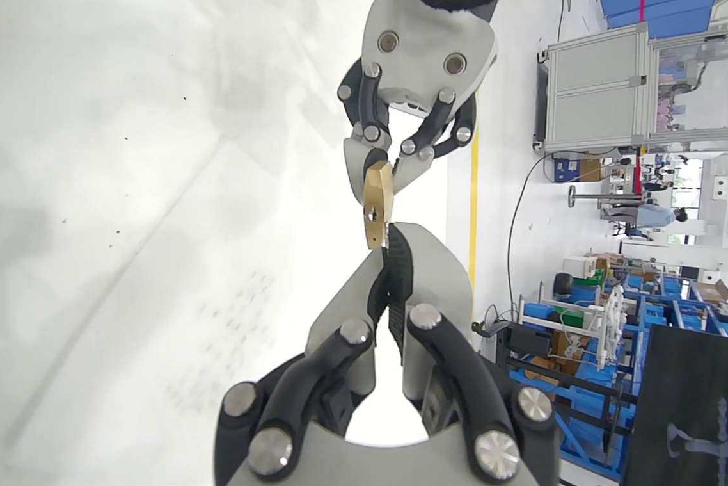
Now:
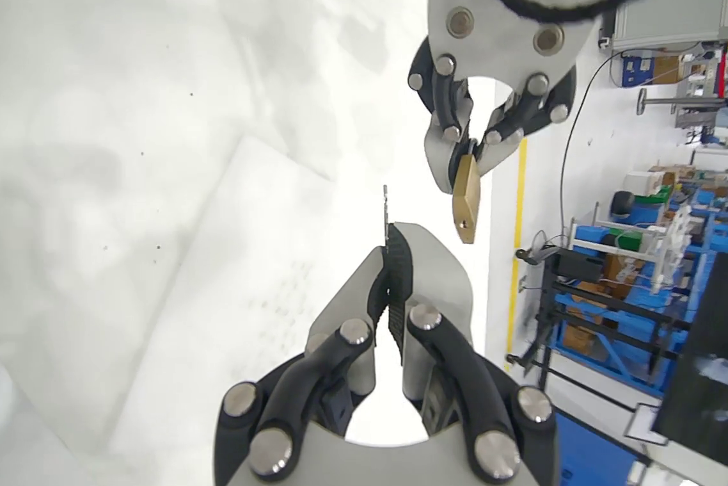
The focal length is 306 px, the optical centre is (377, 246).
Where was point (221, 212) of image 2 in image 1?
[189, 209]
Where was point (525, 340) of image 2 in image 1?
hidden
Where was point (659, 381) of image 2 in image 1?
[616, 461]
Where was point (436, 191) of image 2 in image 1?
hidden
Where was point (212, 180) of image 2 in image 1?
[185, 178]
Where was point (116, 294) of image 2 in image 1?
[61, 272]
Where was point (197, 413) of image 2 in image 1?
[118, 433]
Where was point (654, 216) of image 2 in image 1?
[592, 296]
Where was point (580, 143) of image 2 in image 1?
[522, 227]
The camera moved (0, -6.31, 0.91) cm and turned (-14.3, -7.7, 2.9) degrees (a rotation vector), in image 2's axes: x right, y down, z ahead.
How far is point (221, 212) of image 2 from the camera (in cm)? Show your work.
Match in image 1: (189, 209)
Lens distortion: too large to triangulate
Depth by eye ≈ 26.1 cm
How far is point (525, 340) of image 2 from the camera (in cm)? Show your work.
Match in image 1: hidden, so can't triangulate
Depth by eye ≈ 275.6 cm
